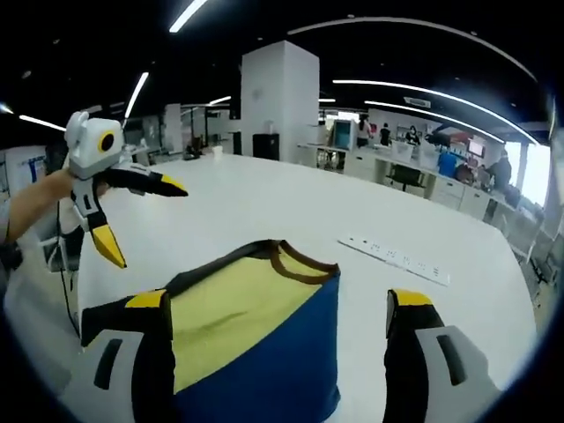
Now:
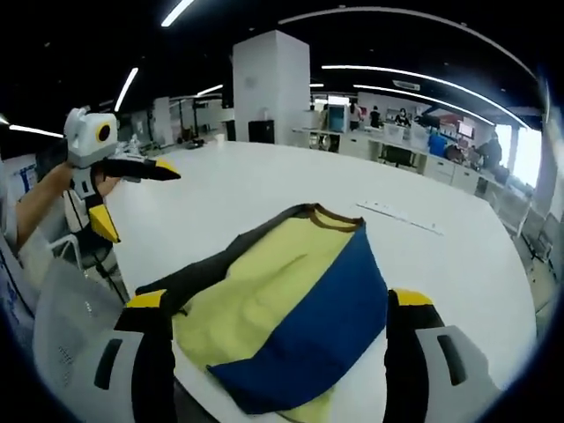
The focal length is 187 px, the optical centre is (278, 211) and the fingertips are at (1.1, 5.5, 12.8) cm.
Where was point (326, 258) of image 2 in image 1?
[276, 319]
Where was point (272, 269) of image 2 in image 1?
[204, 325]
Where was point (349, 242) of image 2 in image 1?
[310, 299]
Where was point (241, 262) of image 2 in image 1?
[172, 307]
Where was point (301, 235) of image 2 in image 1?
[255, 281]
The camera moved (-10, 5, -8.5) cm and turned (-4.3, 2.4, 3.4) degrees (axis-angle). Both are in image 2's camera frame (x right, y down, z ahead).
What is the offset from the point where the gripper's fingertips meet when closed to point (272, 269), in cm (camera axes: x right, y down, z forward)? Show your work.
In image 1: (204, 325)
Lens distortion: too large to triangulate
Estimated depth ≈ 30.3 cm
Right of the camera ≈ -1.0 cm
Down from the camera ≈ 9.6 cm
From the fingertips = (right, down, depth) - fingertips = (-1.0, 9.6, 30.3) - (1.1, 5.5, 12.8) = (-2.1, 4.1, 17.5) cm
Between the fingers? no
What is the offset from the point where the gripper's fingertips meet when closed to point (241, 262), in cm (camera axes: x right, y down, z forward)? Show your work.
In image 1: (172, 307)
Lens distortion: too large to triangulate
Estimated depth ≈ 29.0 cm
Right of the camera ≈ -6.1 cm
Down from the camera ≈ 8.1 cm
From the fingertips = (right, down, depth) - fingertips = (-6.1, 8.1, 29.0) - (1.1, 5.5, 12.8) = (-7.2, 2.6, 16.2) cm
Between the fingers? no
